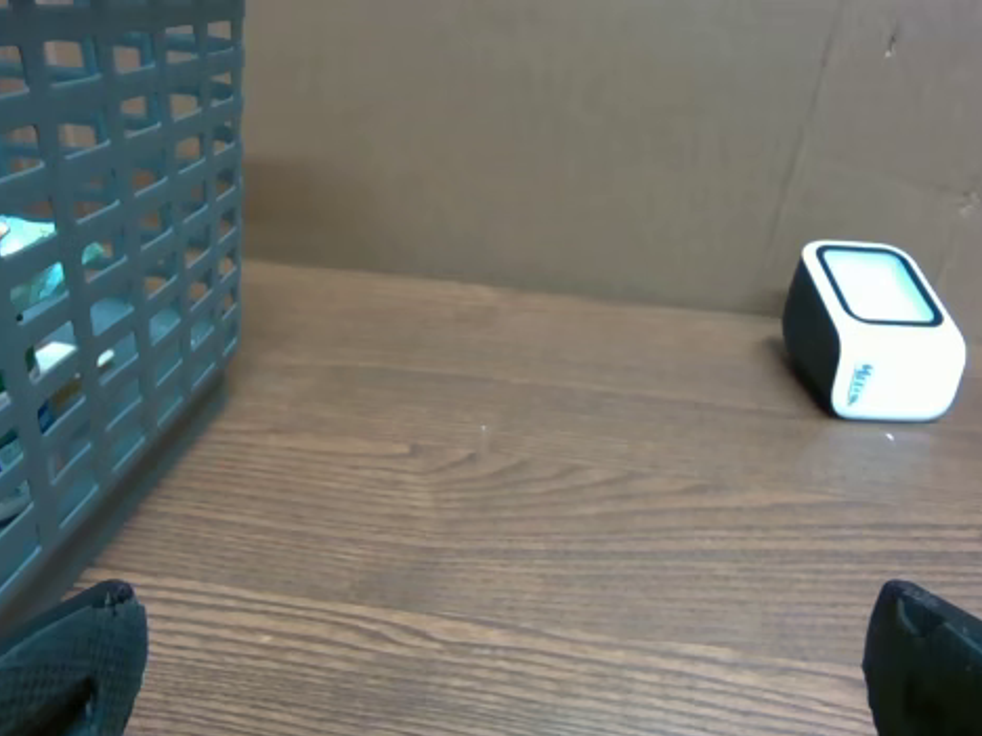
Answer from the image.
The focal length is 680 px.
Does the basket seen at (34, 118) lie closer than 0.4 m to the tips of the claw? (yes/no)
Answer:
Yes
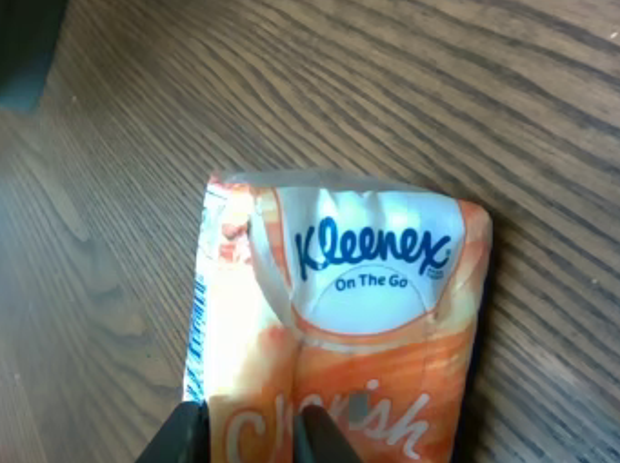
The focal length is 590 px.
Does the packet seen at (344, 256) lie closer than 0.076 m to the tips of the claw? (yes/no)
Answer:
Yes
